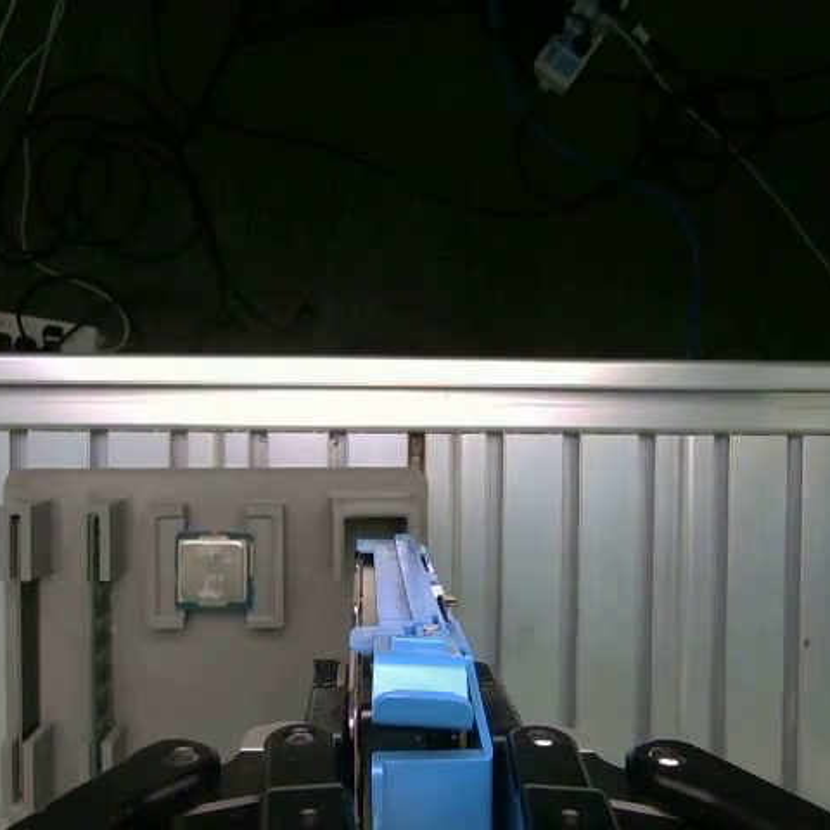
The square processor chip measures 36 mm across.
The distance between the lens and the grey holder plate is 329 mm.
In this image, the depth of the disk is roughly 187 mm.
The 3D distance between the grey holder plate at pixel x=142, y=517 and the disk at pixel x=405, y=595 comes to 185 mm.
